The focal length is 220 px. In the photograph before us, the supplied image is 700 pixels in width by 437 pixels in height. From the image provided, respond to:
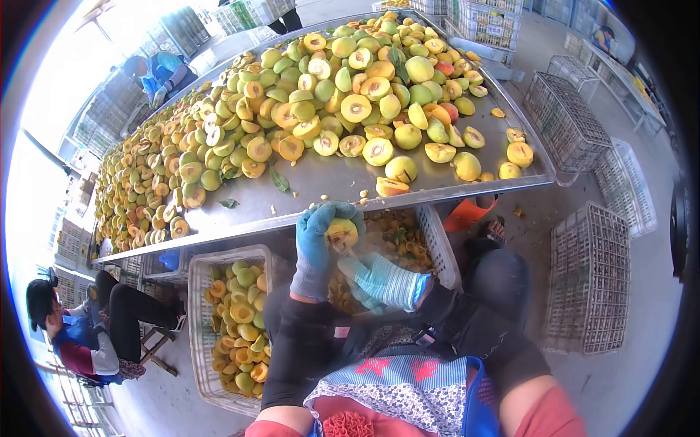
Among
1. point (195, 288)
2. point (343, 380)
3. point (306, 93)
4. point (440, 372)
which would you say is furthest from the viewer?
point (195, 288)

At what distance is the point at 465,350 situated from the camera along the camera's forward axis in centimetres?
24.4

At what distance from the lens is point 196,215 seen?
54.1cm

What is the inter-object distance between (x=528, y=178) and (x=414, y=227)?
430mm

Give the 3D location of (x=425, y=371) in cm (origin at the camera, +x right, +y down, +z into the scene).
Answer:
(10.4, 19.4, 23.8)

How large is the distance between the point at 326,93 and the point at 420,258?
0.524 metres

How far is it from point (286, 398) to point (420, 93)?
2.042 ft

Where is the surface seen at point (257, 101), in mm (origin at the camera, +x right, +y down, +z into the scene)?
(-242, -336, 501)

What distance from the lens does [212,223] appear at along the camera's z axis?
0.512m

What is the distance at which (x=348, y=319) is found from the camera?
354 millimetres

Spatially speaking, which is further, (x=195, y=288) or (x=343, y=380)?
(x=195, y=288)

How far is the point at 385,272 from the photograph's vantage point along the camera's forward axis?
30.1 cm

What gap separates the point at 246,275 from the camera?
0.631 meters

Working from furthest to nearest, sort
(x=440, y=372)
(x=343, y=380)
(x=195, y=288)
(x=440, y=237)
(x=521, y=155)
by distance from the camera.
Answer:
(x=195, y=288) > (x=440, y=237) > (x=521, y=155) > (x=343, y=380) > (x=440, y=372)

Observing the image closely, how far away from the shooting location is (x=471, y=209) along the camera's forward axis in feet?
1.801

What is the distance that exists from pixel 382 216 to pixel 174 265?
2.751 feet

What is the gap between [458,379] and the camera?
19.4 cm

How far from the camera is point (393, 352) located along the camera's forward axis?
0.355 m

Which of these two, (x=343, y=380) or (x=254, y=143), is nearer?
(x=343, y=380)

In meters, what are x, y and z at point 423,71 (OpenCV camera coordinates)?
(0.172, -0.351, 0.397)

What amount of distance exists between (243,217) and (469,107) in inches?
24.45

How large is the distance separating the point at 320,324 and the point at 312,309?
30 millimetres
